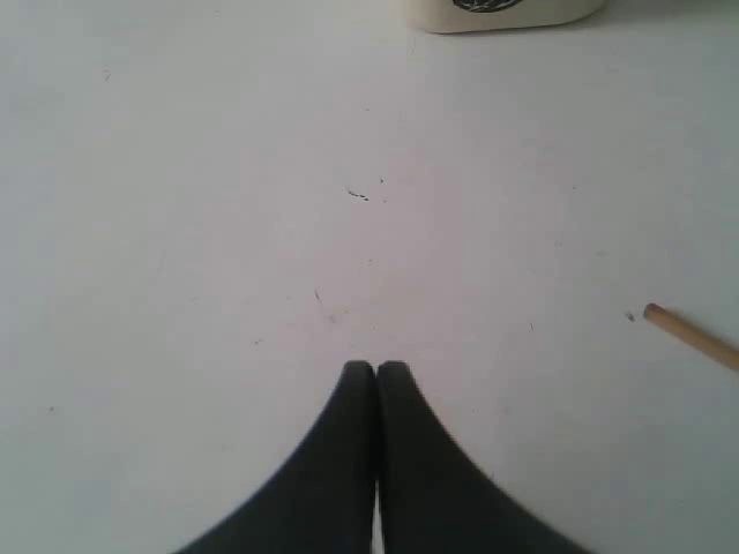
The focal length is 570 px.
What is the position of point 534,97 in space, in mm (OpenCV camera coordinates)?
(101, -93, 346)

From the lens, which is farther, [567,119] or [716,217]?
[567,119]

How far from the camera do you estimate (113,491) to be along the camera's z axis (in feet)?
0.723

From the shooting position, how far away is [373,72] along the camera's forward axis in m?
0.390

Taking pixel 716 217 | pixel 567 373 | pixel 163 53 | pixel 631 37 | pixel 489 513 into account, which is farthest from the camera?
pixel 163 53

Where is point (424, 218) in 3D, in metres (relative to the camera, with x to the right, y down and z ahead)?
(0.029, -0.017, 0.293)

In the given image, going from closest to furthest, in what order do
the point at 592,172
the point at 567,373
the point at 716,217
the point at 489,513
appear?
the point at 489,513 → the point at 567,373 → the point at 716,217 → the point at 592,172

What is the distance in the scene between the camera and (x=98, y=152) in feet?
1.215

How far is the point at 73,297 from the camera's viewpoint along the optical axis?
29.0cm

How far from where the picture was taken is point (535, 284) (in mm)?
256

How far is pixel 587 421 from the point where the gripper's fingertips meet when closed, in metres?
0.126

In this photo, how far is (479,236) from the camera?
11.00 inches

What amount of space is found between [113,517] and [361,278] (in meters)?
0.139

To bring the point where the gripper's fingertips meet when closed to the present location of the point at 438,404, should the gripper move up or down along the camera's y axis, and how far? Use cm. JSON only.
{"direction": "down", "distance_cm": 2.9}

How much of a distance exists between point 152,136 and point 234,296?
157 mm

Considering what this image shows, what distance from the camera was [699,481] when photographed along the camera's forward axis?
194 mm

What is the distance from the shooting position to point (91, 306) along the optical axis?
284 mm

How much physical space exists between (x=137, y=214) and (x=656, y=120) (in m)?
0.295

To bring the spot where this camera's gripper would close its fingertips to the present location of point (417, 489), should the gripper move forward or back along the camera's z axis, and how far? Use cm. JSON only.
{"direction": "back", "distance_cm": 4.8}

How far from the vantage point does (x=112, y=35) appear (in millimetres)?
479

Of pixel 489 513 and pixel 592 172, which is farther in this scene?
pixel 592 172

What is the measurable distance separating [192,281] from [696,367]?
22.6cm

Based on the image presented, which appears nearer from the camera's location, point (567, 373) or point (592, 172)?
point (567, 373)

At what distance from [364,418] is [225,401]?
163mm

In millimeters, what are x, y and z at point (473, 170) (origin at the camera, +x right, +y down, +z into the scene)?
(58, -44, 311)

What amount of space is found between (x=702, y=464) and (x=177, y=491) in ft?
0.619

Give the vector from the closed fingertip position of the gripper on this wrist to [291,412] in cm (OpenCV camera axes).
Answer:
(-3.3, 3.4, 11.2)
